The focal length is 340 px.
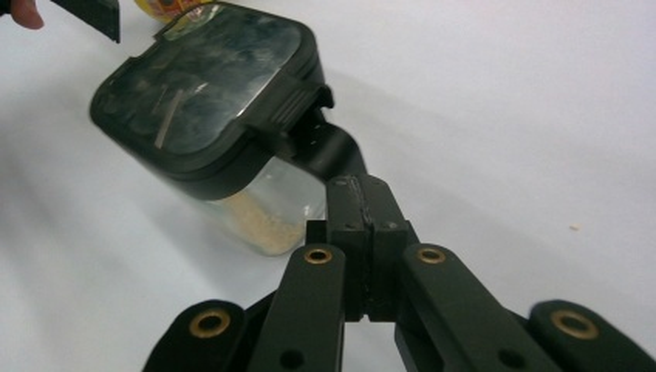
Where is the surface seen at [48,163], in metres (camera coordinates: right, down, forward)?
(-0.212, -0.017, 0.253)

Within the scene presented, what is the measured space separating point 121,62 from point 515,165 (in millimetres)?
331

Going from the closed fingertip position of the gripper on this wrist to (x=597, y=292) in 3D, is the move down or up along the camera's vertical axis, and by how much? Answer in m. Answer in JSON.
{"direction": "down", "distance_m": 0.037}

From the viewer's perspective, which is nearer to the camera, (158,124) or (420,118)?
(158,124)

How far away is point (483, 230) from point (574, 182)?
5.1 cm

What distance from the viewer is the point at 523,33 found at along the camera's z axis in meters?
0.218

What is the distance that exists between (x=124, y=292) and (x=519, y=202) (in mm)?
212

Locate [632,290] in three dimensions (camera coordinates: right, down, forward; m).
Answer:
(0.122, 0.042, 0.134)

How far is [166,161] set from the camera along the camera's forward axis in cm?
10.8

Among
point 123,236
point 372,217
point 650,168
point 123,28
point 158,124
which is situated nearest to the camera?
point 372,217

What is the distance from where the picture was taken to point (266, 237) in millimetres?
158

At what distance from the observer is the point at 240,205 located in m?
0.134

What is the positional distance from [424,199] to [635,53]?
0.496ft

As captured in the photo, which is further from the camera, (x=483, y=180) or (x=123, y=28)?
(x=123, y=28)

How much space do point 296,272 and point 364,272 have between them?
0.77 inches

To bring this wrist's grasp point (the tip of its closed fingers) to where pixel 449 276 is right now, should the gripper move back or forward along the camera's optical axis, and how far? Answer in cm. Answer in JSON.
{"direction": "back", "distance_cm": 4.9}

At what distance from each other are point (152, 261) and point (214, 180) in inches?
4.43

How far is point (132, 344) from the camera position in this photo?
16.8cm

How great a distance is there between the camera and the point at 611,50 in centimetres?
19.6

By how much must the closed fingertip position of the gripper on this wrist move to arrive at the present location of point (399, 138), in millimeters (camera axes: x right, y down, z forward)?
(33, -34, 84)

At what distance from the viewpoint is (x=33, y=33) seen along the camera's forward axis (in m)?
0.367

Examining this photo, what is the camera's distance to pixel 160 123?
11.7 centimetres

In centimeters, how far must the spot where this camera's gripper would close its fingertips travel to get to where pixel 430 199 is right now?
7.5

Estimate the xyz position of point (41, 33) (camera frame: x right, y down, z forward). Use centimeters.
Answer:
(-31.1, -16.5, 36.3)

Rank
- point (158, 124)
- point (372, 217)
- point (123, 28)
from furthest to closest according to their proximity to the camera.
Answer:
point (123, 28) → point (158, 124) → point (372, 217)

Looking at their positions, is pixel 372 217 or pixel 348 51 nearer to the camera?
pixel 372 217

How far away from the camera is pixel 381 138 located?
0.199 meters
